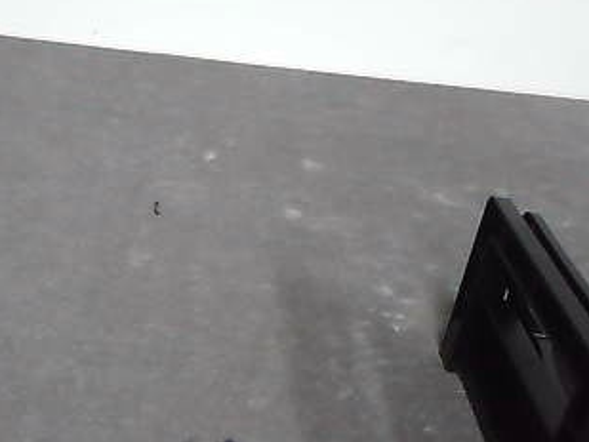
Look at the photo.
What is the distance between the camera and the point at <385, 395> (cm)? 35.3 cm
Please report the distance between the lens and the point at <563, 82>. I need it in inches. 29.2 in
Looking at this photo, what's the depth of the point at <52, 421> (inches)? 12.0 in
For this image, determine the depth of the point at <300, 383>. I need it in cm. 35.0 cm
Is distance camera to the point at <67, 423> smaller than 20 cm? no
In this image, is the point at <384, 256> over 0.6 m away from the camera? no
